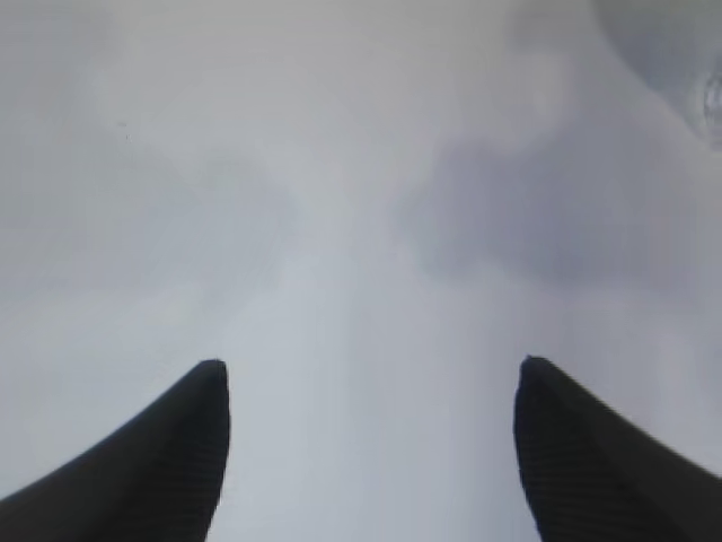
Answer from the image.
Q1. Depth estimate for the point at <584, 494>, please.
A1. 0.086 metres

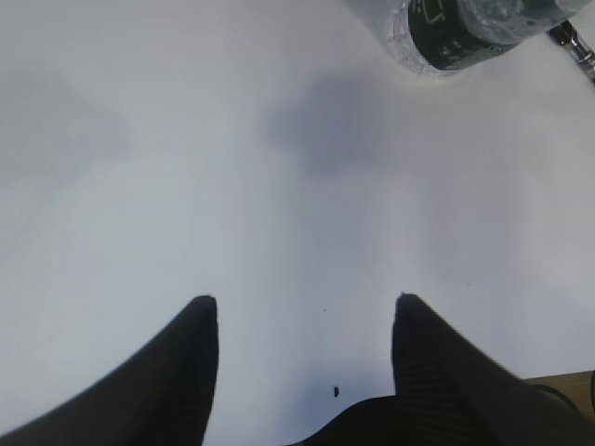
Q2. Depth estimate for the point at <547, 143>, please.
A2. 0.317 metres

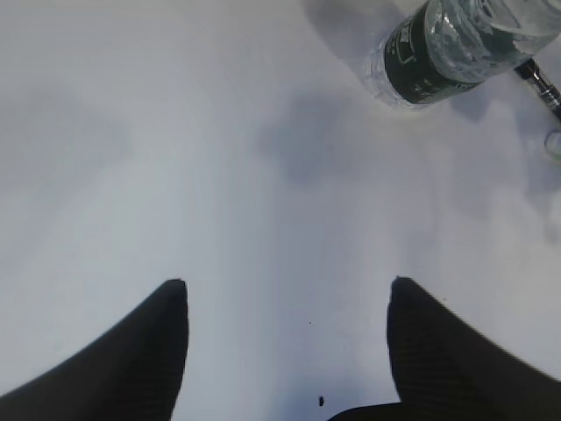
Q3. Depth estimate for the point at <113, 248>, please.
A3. 0.272 metres

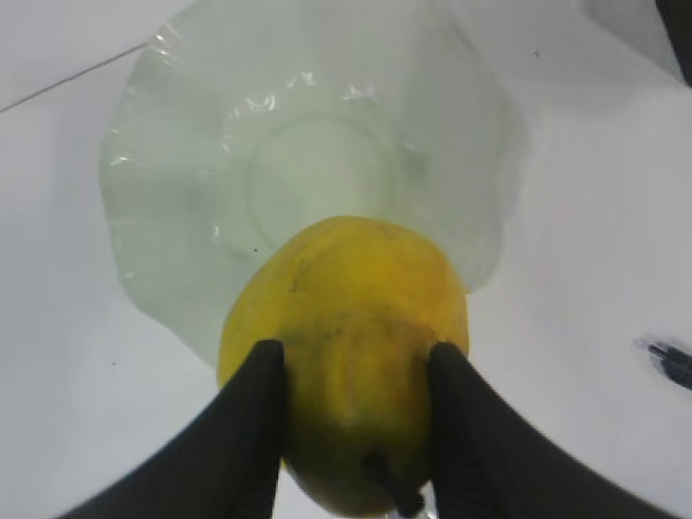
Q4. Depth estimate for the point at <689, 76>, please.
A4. 0.286 metres

